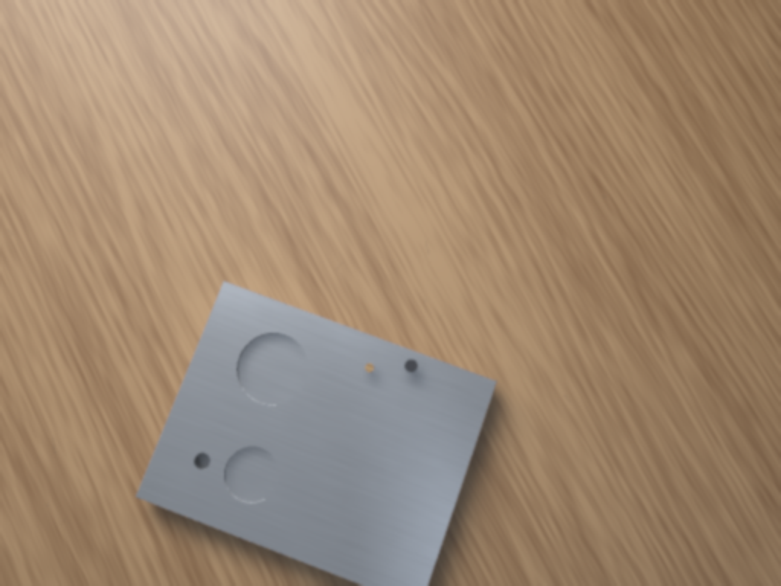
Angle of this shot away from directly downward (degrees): 8
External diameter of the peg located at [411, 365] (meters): 0.009
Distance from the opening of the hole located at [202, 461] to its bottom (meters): 0.011
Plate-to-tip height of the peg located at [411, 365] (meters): 0.008
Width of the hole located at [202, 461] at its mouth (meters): 0.011
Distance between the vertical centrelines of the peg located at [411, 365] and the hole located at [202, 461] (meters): 0.149
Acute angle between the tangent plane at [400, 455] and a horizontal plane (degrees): 0
